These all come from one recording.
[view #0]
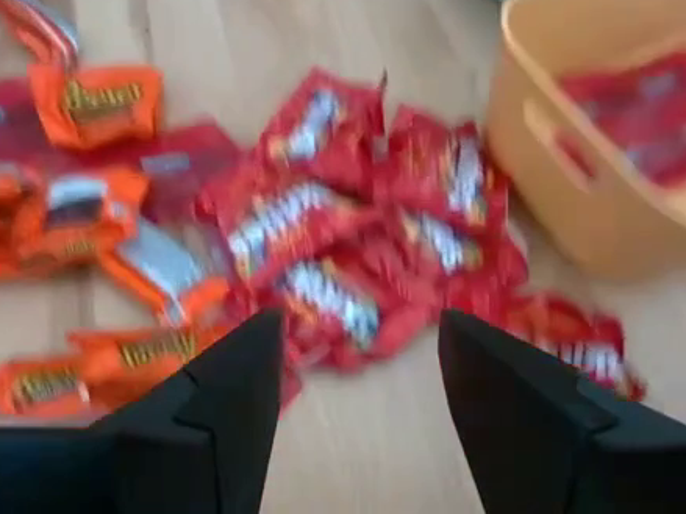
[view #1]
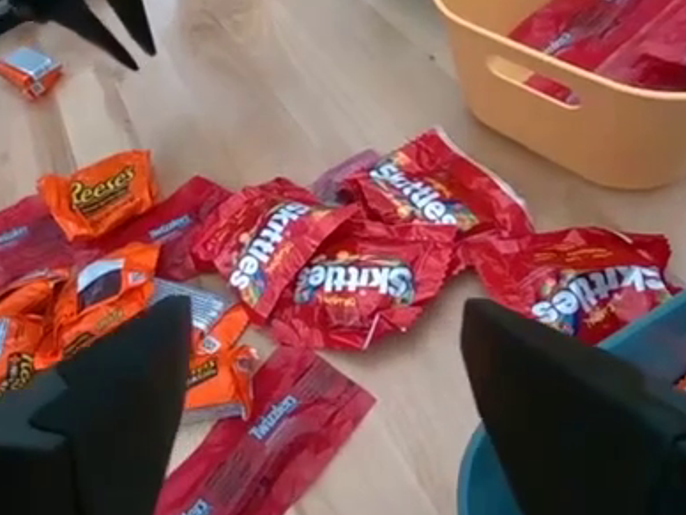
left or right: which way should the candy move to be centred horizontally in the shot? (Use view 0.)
Right.
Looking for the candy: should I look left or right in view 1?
Left.
